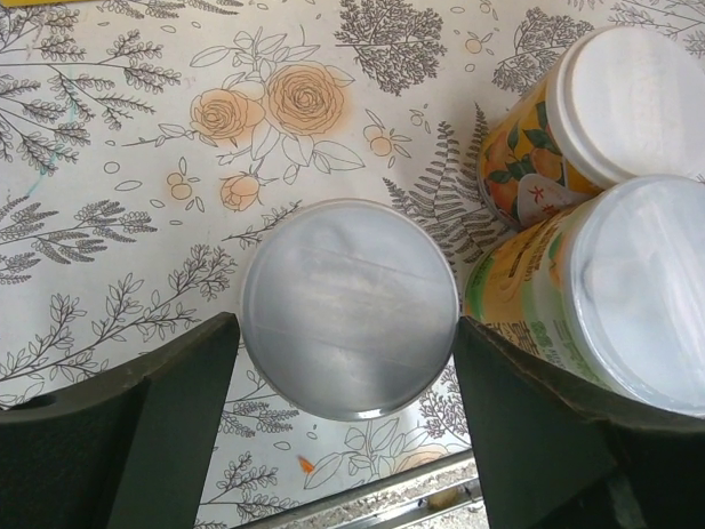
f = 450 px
Comparing pixel (56,208) and pixel (615,295), the smaller distance from the camera belongs to pixel (615,295).
The distance from the camera to pixel (487,503) is 10.3 cm.
From the viewpoint of this photo, pixel (357,466) is 19.1 cm away.
